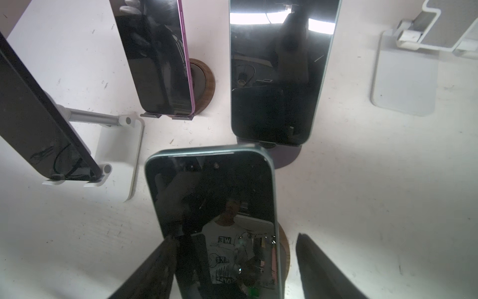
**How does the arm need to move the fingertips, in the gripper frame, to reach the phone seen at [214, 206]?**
left by 1.3 centimeters, up by 2.1 centimeters, forward by 0.5 centimeters

